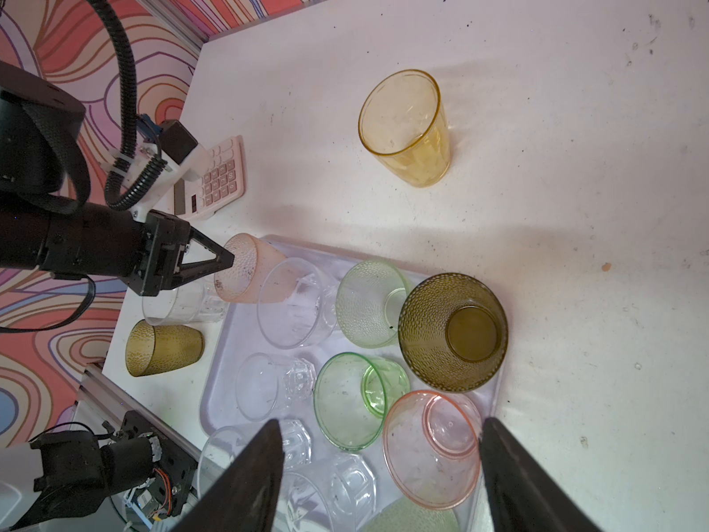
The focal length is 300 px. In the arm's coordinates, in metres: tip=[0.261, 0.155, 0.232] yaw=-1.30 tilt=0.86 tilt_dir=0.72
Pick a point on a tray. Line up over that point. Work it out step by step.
Tray: at (241, 340)
Spot straight below the gripper: (455, 393)
Gap right in the picture ≈ -0.326 m
Gap up in the picture ≈ 0.046 m
Picture right, in the arm's axes = (cos(yaw), sin(yaw)) = (cos(-1.30), sin(-1.30)) = (0.267, -0.964)
Picture up, in the arm's axes = (-sin(yaw), cos(yaw)) = (0.964, 0.267)
Move = gap right · picture right + gap up · picture up = -0.326 · (0.267, -0.964) + 0.046 · (0.964, 0.267) = (-0.043, 0.327) m
Target = tip + move = (0.261, 0.155) + (-0.043, 0.327) = (0.218, 0.482) m
Length of the move = √((-0.043)² + 0.327²) = 0.330 m
Lined up before the move (within 0.02 m)? 0.330 ≥ 0.02, so no
